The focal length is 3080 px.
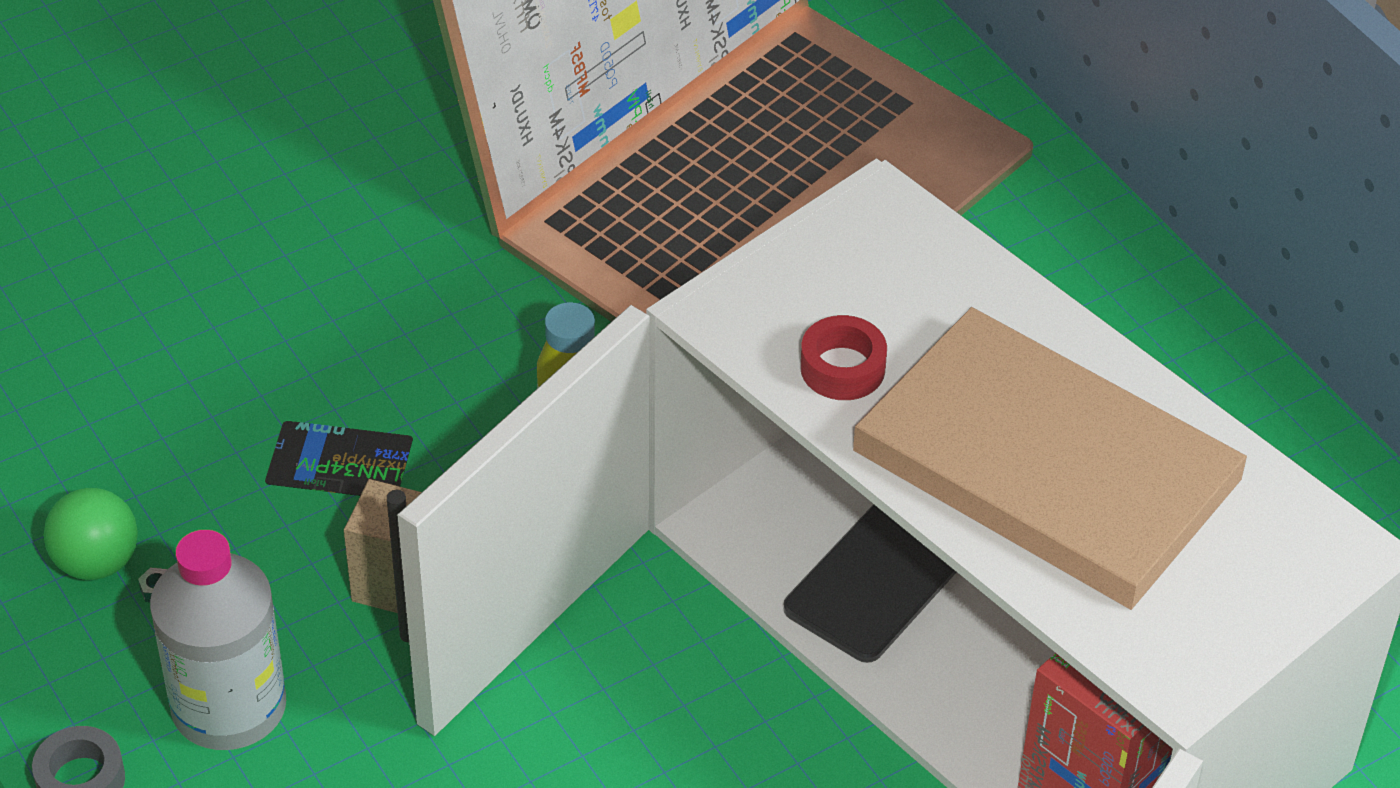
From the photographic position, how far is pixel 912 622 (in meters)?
1.886

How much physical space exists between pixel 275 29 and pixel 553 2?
288 mm

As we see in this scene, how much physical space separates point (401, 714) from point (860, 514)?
0.319 m

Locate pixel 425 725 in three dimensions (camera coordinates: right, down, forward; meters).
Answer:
(-0.163, 0.197, 1.830)

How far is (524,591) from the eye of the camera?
1834 millimetres

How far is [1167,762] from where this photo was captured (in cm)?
176.0

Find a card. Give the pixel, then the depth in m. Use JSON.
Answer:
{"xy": [336, 458], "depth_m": 1.975}

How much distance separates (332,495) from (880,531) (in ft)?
1.144

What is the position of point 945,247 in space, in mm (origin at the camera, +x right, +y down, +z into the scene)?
(146, -87, 1829)

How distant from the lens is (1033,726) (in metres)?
1.750

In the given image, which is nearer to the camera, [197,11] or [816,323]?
[816,323]

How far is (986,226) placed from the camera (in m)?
2.124

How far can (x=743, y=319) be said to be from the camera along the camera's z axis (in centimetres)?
178.8

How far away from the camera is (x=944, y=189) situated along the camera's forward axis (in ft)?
6.989

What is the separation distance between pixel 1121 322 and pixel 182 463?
62.9 centimetres

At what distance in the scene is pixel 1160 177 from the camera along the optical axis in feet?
6.924

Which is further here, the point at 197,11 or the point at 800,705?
the point at 197,11

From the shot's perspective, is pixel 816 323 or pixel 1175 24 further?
pixel 1175 24
